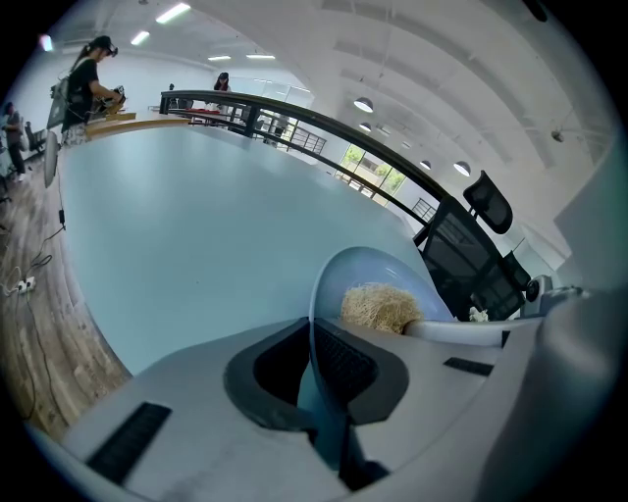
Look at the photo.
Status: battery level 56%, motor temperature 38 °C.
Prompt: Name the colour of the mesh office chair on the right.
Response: The office chair is black.

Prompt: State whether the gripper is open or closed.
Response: Closed on the plate's rim

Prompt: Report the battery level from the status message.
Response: 56%

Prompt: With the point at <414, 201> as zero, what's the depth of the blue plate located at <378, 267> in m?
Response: -5.190 m

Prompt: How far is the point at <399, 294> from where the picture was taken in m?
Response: 0.111 m

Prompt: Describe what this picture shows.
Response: A gripper holds the rim of a plate with a tan, shredded-looking clump on it beside a pale table, in a bright room with office chairs and a few people in the background.

